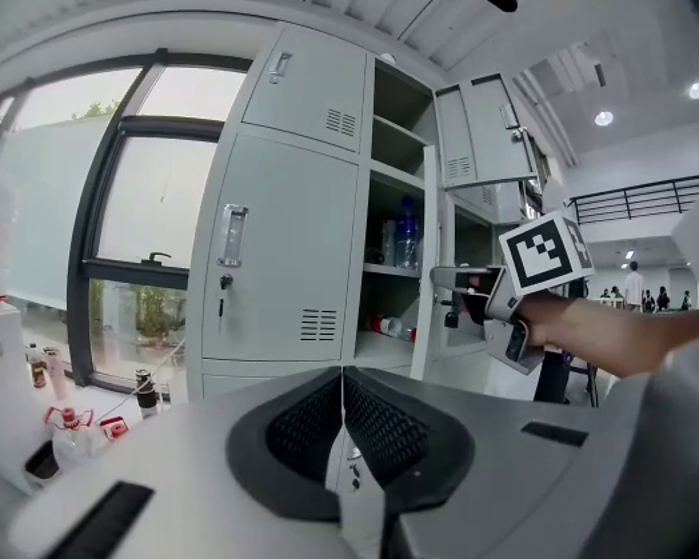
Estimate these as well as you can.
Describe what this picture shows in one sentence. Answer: A wide-angle view over a gripper shows grey metal lockers beside a window, with a person's arm at the right holding a device against an open locker door and a large white room behind.
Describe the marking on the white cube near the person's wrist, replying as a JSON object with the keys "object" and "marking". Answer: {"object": "white cube", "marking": "black-and-white square fiducial pattern"}
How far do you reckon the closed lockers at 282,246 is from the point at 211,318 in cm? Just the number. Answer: 17.7
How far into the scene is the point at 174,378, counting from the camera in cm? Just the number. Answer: 64.9
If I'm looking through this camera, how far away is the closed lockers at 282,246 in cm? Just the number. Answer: 34.8
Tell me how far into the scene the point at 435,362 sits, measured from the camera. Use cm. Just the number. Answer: 51.9
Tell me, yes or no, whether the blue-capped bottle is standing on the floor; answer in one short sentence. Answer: No, it is standing on a shelf inside the open locker.
